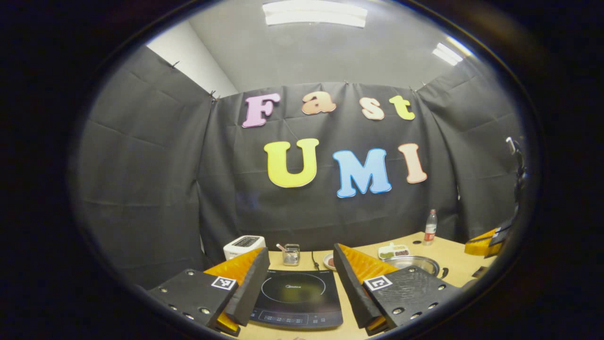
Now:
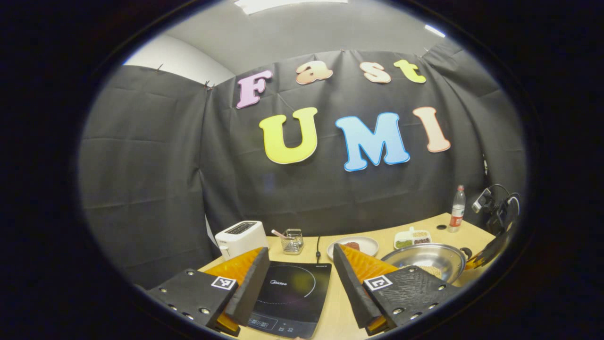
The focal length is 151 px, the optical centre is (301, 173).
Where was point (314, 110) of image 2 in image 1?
[316, 142]
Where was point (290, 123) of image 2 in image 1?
[293, 151]
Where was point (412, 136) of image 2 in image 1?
[395, 169]
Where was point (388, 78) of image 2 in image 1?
[381, 115]
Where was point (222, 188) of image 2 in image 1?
[220, 202]
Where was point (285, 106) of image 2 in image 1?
[290, 134]
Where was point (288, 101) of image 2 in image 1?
[292, 128]
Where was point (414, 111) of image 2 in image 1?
[399, 147]
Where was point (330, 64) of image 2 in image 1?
[334, 97]
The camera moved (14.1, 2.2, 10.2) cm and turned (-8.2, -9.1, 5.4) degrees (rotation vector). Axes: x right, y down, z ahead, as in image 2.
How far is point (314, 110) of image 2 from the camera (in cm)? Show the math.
In image 1: (316, 142)
Lens distortion: too large to triangulate
Estimated depth ≈ 79.8 cm
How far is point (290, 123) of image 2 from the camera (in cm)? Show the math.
In image 1: (293, 151)
Lens distortion: too large to triangulate
Estimated depth ≈ 83.4 cm
